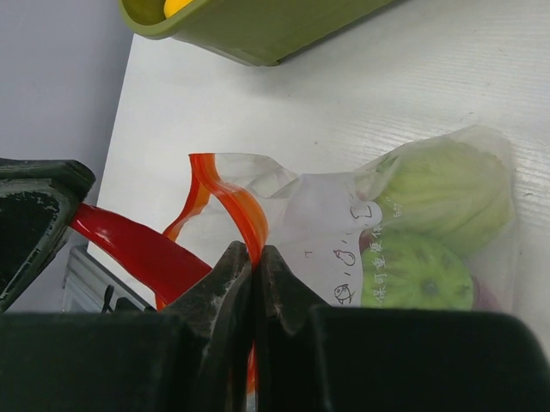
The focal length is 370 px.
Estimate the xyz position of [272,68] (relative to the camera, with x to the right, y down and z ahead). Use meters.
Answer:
(-0.003, -0.166, 0.445)

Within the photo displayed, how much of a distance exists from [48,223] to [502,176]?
0.316m

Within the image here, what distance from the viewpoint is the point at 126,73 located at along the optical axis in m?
0.621

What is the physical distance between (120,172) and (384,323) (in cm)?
64.8

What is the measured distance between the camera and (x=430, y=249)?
0.890ft

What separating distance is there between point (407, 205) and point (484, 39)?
16.4 cm

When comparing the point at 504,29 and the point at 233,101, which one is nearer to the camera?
the point at 504,29

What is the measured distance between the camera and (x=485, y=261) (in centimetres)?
29.1

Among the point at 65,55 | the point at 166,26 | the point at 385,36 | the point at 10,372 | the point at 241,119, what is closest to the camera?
the point at 10,372

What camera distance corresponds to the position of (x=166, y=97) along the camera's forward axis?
1.830ft

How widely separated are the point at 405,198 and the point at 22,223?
0.253 m

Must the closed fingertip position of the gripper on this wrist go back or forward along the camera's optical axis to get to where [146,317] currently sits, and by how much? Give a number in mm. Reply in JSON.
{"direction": "back", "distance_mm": 112}

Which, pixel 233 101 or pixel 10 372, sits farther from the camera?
pixel 233 101

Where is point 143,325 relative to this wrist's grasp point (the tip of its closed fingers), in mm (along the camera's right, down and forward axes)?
(-4, -6, -114)

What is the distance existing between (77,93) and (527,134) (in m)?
0.622

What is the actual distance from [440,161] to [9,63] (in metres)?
0.583

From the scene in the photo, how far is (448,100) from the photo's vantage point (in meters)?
0.335

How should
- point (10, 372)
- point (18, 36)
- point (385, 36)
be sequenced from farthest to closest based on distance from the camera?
1. point (18, 36)
2. point (385, 36)
3. point (10, 372)

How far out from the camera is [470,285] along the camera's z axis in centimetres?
27.3

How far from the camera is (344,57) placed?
393mm

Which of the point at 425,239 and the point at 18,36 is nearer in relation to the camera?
the point at 425,239

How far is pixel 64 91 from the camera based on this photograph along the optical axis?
58.2 centimetres

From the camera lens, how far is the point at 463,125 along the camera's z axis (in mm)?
327

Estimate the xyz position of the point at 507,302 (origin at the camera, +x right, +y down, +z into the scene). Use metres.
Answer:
(0.178, 0.074, 0.290)

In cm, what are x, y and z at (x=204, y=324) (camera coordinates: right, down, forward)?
(-1.3, 2.2, 6.9)

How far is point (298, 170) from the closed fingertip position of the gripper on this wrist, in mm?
281

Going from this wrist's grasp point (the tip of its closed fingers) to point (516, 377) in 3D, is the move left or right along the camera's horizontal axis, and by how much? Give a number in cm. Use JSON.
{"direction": "right", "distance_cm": 2.9}
